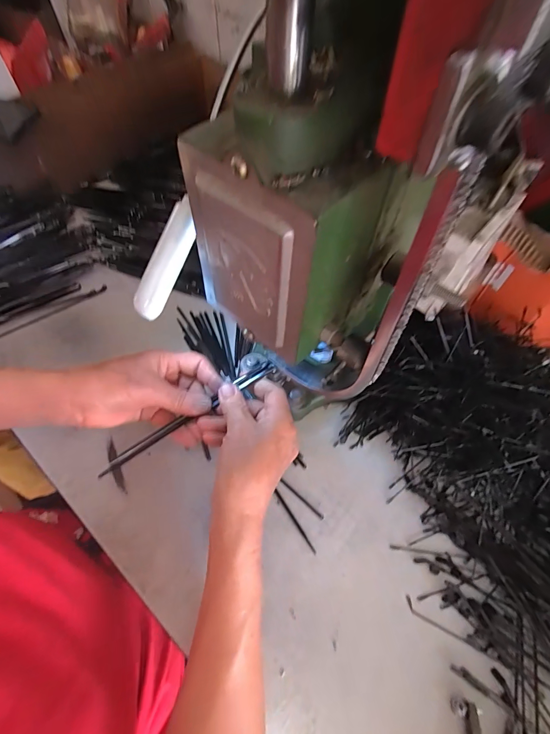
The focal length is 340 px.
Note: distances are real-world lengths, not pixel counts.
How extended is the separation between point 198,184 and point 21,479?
0.631m

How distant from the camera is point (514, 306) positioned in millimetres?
399

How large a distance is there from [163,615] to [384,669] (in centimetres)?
18.3

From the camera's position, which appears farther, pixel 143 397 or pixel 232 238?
pixel 143 397

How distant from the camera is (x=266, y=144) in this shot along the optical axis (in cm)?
14.1

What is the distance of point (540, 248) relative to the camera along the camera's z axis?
1.162ft

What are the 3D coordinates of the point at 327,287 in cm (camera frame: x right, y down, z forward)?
(3.0, -4.6, 19.7)

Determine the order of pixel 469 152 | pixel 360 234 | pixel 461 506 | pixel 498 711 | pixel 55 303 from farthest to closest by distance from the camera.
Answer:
1. pixel 55 303
2. pixel 461 506
3. pixel 498 711
4. pixel 360 234
5. pixel 469 152

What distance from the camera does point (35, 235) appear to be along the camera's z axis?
0.494 metres

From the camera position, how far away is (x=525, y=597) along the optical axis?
0.931 ft

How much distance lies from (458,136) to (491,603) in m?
0.354

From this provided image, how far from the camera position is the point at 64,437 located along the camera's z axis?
357mm

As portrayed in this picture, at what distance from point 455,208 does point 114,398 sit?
268mm

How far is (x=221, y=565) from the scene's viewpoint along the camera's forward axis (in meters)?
0.231

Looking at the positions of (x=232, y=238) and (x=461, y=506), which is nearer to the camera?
(x=232, y=238)

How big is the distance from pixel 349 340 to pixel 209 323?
0.261 meters

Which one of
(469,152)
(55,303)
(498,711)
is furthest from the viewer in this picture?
(55,303)

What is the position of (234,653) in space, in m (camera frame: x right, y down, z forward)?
(-0.025, 0.178, 0.213)

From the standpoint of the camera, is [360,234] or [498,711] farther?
[498,711]

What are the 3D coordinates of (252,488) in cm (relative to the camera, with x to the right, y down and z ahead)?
(-1.6, 8.6, 24.5)

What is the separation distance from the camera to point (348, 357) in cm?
22.1

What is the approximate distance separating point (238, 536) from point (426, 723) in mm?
205

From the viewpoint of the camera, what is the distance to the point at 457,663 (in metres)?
0.273
